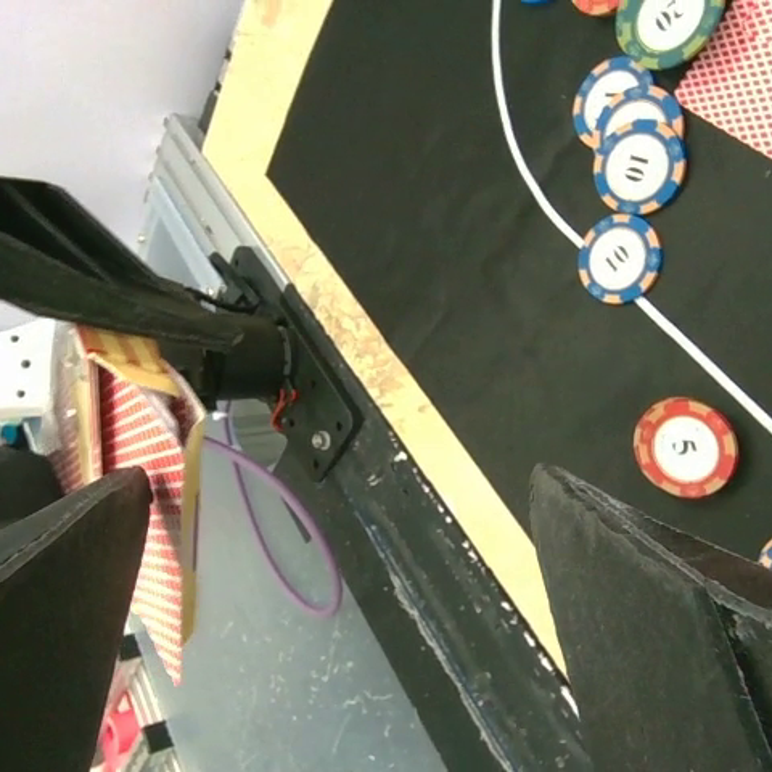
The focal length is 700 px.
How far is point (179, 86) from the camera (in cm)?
65.4
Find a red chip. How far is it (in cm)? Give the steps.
Location: (685, 443)
Edge pixels: (639, 422), (732, 473)
Apparent span = √((732 - 639)² + (473 - 422)²) = 106 px
Physical span ≈ 4.1 cm
Distance = focal length × physical span / apparent span = 700 × 4.1 / 106 = 27.1 cm
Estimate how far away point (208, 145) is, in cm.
62.4
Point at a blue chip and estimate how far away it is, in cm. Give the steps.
Location: (620, 253)
Edge pixels: (620, 214), (620, 303)
Apparent span = 303 - 214 = 89 px
Physical span ≈ 4.0 cm
Distance = focal length × physical span / apparent span = 700 × 4.0 / 89 = 31.5 cm
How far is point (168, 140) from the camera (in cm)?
67.6
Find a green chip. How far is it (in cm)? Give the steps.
Location: (661, 41)
Edge pixels: (618, 35), (710, 35)
Apparent span = 710 - 618 = 92 px
Physical span ≈ 3.6 cm
Distance = focal length × physical span / apparent span = 700 × 3.6 / 92 = 27.4 cm
